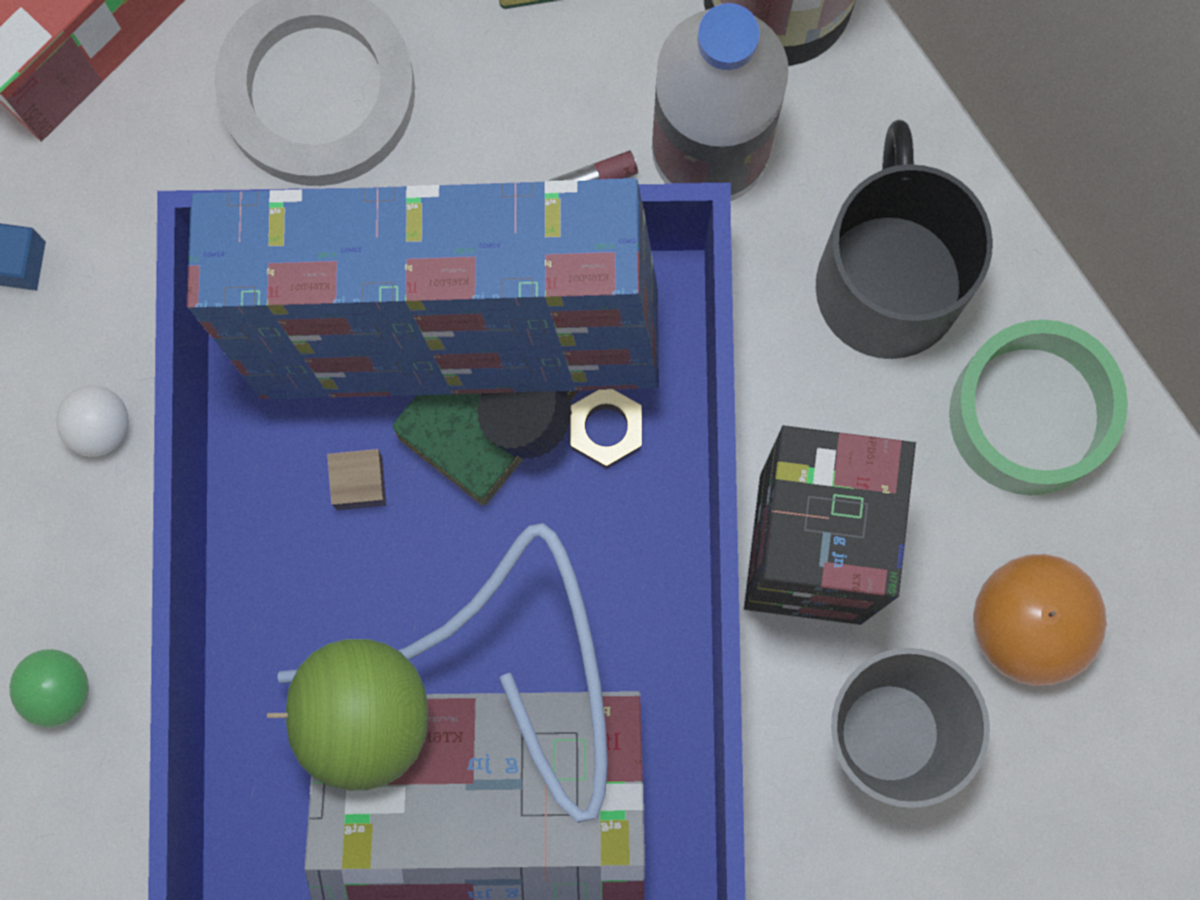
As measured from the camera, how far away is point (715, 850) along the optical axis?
136.9 centimetres

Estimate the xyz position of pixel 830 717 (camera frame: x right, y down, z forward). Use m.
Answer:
(0.128, 0.148, 1.382)

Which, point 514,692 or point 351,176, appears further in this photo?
point 351,176

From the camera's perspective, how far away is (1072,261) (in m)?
1.421

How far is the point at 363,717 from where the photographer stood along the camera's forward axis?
1.242 m

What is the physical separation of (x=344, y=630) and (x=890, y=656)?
1.011 ft

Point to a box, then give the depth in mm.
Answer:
(830, 525), 1214 mm

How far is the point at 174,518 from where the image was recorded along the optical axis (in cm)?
128.9

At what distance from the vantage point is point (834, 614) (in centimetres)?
134.6

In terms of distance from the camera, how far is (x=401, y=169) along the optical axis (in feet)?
4.686

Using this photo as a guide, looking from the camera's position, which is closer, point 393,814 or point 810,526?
point 810,526

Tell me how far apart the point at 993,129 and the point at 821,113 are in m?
0.825

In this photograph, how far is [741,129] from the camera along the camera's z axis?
1278 mm

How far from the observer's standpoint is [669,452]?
140.1 centimetres

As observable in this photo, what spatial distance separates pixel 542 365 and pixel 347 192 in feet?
0.497

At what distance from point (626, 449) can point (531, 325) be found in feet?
0.602

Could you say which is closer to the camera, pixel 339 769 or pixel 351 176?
pixel 339 769

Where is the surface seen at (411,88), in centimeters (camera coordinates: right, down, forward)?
(-10.7, -20.5, 141.1)

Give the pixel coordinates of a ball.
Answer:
(92, 420)
